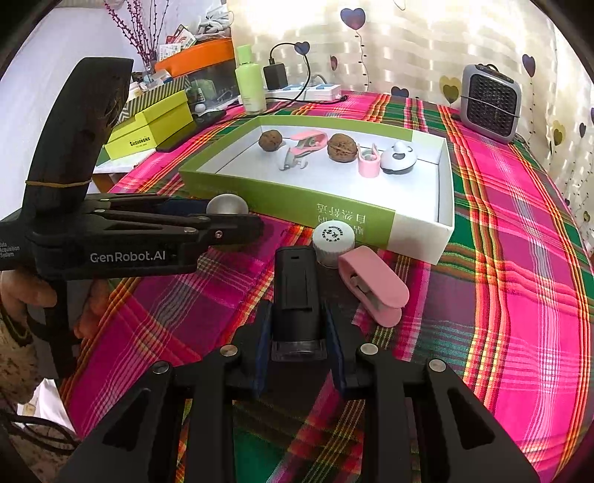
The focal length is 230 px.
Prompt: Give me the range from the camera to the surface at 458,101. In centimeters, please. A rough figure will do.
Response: 36cm

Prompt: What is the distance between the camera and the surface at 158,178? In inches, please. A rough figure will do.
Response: 11in

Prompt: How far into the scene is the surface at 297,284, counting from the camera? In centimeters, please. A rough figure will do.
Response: 12cm

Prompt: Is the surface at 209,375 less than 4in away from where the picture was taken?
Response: Yes

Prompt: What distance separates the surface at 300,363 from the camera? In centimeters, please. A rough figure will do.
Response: 11cm

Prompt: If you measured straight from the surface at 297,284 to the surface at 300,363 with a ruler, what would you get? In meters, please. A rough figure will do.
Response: 0.04m

